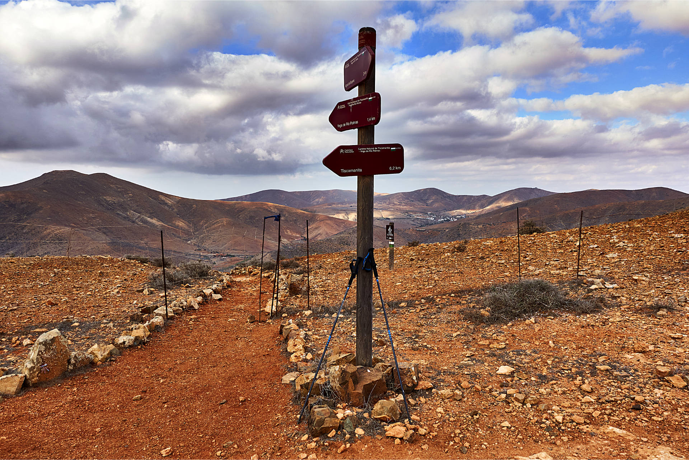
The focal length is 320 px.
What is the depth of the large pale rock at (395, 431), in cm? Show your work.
Opposite edges: (386, 430), (405, 433)
Real span ≈ 18.8 cm
Span in the image = sqrt((405 - 386)^2 + (433 - 430)^2) = 19 px
Depth = focal length * real span / span in the image = 320 * 18.8 / 19 = 316.6 cm
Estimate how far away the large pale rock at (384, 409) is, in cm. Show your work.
Opposite edges: (371, 412), (400, 412)
Real span ≈ 31.4 cm
Span in the image = 400 - 371 = 29 px
Depth = focal length * real span / span in the image = 320 * 31.4 / 29 = 346.5 cm
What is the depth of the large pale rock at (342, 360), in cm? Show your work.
Opposite edges: (326, 361), (355, 358)
Real span ≈ 38.3 cm
Span in the image = sqrt((355 - 326)^2 + (361 - 358)^2) = 29 px
Depth = focal length * real span / span in the image = 320 * 38.3 / 29 = 422.6 cm
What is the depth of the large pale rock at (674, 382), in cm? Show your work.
Opposite edges: (665, 378), (686, 385)
Real span ≈ 25.1 cm
Span in the image = sqrt((686 - 665)^2 + (385 - 378)^2) = 22 px
Depth = focal length * real span / span in the image = 320 * 25.1 / 22 = 365.1 cm
